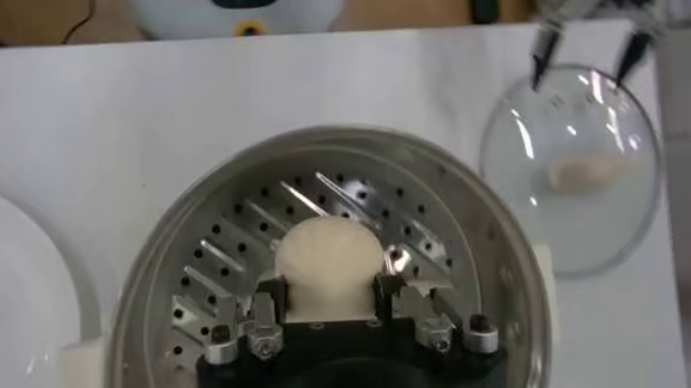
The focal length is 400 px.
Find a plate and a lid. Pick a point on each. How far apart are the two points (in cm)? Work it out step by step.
Plate: at (0, 292), depth ≈ 40.0 cm
Lid: at (569, 158), depth ≈ 52.8 cm
Difference in the image plane ≈ 68.3 cm
Depth difference = 52.8 - 40.0 = 12.8 cm
Distance = √(difference in the image plane² + depth difference²) = √(68.3² + 12.8²) = 69.5 cm
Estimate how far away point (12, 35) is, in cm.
98.1
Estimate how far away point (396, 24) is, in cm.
128.8
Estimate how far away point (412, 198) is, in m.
0.33
